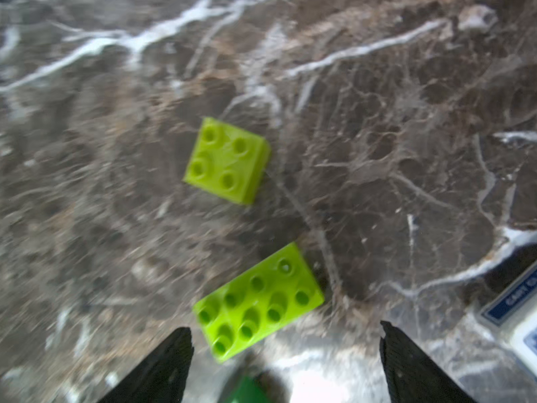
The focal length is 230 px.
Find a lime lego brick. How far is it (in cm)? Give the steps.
Position in the image: (275, 293)
Edges: (204, 334), (310, 271)
Apparent size = sqrt((310 - 204)^2 + (334 - 271)^2) = 123 px
Physical size ≈ 6.3 cm
Distance = focal length * physical size / apparent size = 230 * 6.3 / 123 = 11.8 cm
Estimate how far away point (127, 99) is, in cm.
14.1
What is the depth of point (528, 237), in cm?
10.8
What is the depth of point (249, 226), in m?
0.13
